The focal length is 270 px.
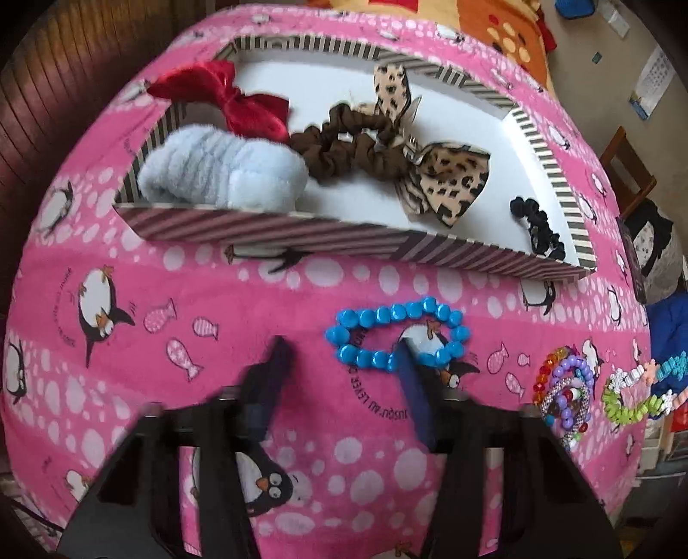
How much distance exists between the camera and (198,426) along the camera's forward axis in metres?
0.063

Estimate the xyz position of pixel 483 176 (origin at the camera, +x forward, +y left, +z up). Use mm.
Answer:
(112, -72, 53)

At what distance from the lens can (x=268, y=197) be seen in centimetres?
11.1

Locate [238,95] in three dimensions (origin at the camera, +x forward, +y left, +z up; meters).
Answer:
(0.132, 0.067, 0.121)

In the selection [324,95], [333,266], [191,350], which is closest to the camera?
[191,350]

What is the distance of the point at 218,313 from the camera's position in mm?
120

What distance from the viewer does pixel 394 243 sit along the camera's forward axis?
4.83 inches

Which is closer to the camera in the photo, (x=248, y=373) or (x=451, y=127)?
(x=248, y=373)

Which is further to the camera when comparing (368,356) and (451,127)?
(451,127)

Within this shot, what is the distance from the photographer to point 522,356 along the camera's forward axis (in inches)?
5.61

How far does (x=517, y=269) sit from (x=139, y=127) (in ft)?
1.004

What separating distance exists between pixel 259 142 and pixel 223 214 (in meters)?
0.045

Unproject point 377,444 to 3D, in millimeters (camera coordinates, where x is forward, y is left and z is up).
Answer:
(112, -18, -80)

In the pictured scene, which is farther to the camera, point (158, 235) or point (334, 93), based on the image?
point (334, 93)

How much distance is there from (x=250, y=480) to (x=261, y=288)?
9.7 centimetres

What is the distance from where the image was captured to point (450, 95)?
0.752 feet

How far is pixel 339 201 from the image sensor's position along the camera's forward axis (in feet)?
0.501

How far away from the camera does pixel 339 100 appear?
0.189 metres

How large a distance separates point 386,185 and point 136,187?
0.152 meters

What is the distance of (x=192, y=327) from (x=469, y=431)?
0.125 metres

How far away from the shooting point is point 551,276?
0.154 metres

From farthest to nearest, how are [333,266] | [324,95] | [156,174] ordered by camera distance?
[324,95] → [333,266] → [156,174]
